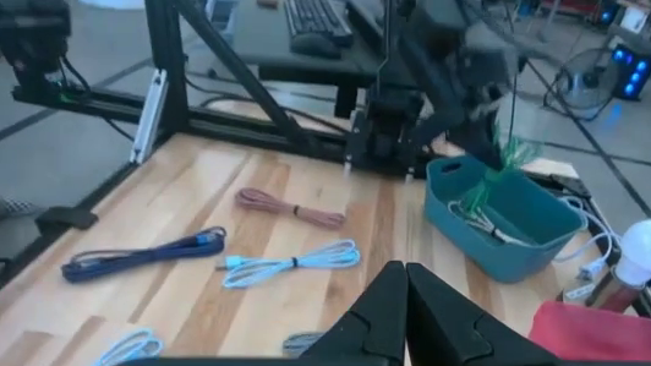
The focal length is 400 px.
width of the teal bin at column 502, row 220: 212 mm
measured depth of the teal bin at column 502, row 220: 626 mm
